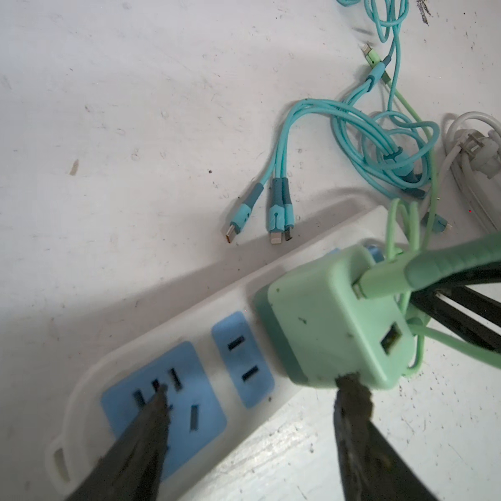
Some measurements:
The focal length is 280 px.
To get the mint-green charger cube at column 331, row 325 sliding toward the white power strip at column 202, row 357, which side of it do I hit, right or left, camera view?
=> right
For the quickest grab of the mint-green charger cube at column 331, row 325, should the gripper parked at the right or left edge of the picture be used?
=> right
